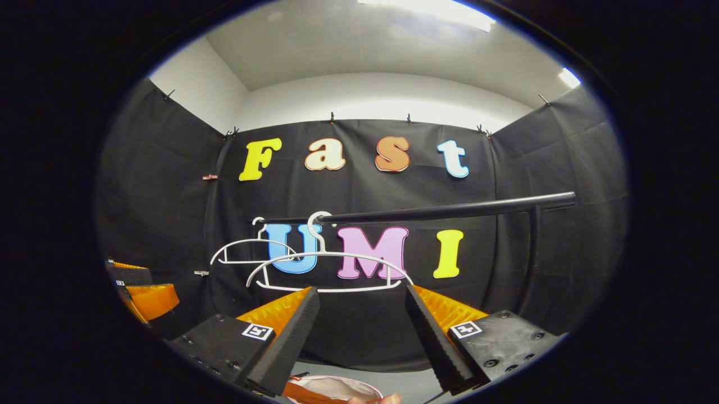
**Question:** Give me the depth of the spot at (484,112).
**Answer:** ~1.342 m.

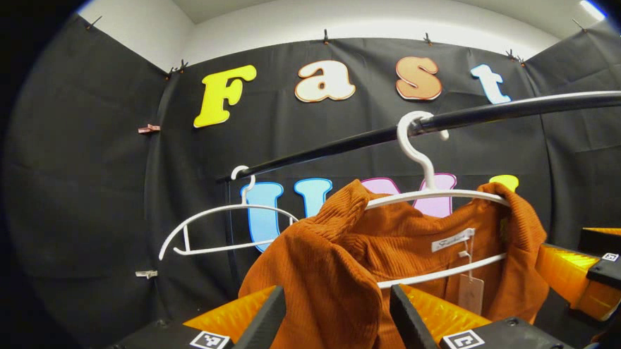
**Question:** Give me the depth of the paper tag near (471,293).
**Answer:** ~0.176 m.

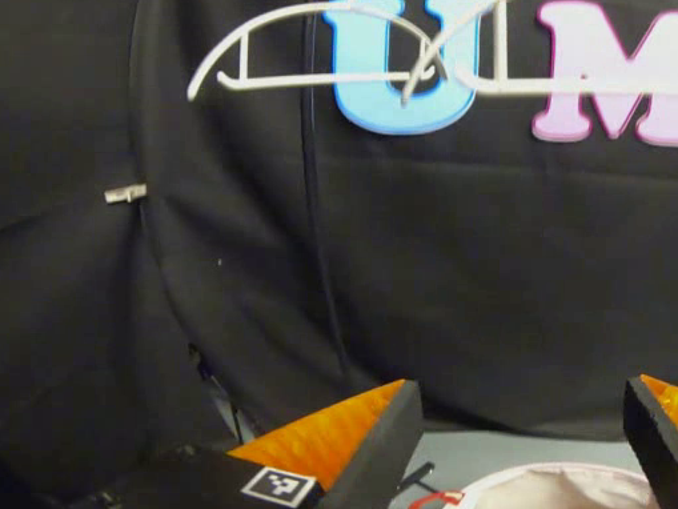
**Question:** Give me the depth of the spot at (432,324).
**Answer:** ~0.930 m.

